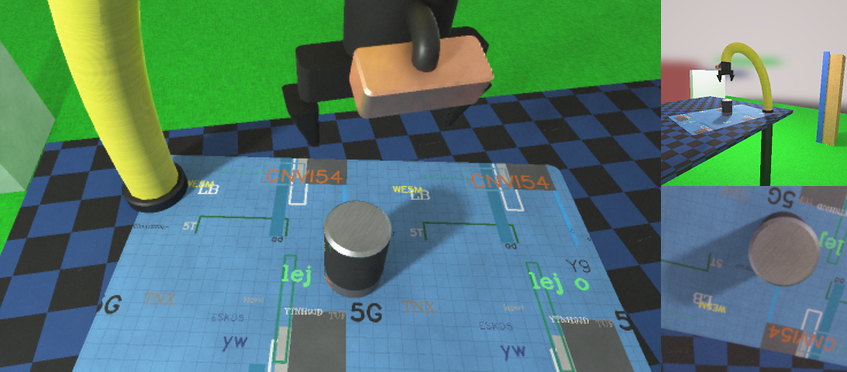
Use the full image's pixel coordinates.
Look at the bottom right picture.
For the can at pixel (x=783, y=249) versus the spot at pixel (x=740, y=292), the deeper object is the spot at pixel (x=740, y=292).
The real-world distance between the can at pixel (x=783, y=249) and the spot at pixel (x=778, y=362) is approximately 258 millimeters.
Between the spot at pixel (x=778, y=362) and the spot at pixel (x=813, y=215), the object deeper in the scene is the spot at pixel (x=778, y=362).
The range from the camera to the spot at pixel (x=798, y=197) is 299 millimeters.
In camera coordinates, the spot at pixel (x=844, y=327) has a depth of 363 millimeters.
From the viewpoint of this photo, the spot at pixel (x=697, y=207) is 322 millimeters away.
